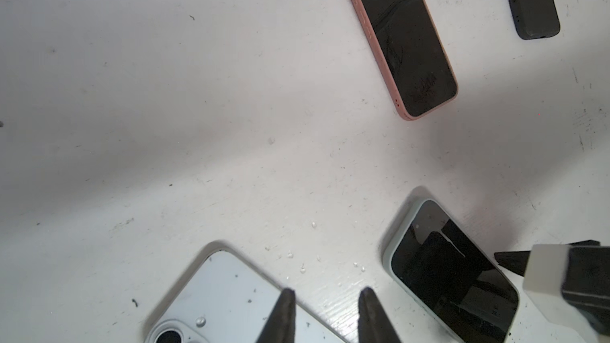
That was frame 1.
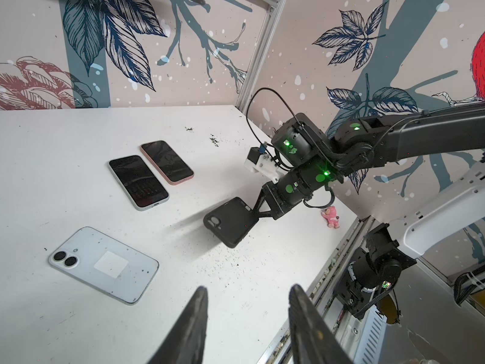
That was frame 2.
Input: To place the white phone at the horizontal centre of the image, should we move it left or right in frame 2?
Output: right
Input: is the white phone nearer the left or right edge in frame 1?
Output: right
